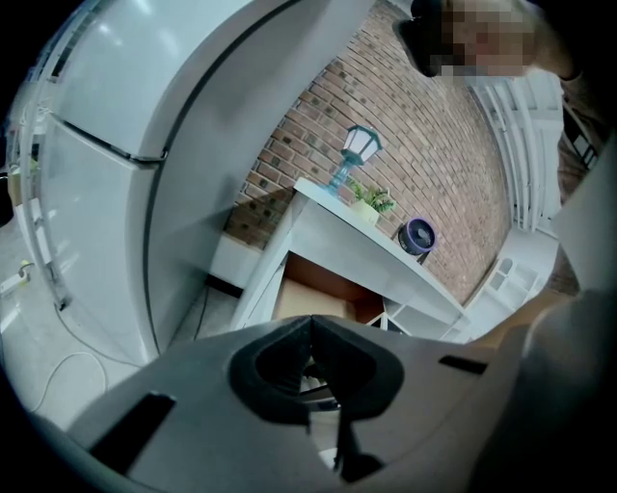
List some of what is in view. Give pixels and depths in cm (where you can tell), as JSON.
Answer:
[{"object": "small lantern", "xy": [355, 154], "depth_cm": 24.9}, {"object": "tall white cabinet", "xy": [87, 193]}, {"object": "open drawer", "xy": [308, 297], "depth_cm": 35.3}, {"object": "potted plant", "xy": [371, 201], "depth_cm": 49.0}, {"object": "white table", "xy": [338, 231], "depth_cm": 20.3}]

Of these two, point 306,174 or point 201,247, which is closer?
point 201,247

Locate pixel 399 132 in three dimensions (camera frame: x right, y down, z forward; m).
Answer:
(0.498, -0.633, 0.605)

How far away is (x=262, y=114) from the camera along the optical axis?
0.303 m

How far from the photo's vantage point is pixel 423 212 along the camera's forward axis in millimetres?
829

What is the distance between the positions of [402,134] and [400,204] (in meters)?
0.412

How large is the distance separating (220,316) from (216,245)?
0.388 meters

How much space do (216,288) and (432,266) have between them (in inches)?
66.29

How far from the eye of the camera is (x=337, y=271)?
0.774 feet

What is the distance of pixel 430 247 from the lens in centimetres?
48.3

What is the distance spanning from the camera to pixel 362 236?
0.684 feet

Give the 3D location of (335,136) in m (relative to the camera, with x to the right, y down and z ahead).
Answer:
(0.123, -0.528, 0.593)

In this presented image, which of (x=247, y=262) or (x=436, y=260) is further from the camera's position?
(x=436, y=260)

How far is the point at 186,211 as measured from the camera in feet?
0.785

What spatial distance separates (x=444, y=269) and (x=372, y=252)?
1.543 m

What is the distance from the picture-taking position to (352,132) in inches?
9.50

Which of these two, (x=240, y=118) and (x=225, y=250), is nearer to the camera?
(x=240, y=118)

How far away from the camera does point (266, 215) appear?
708 mm
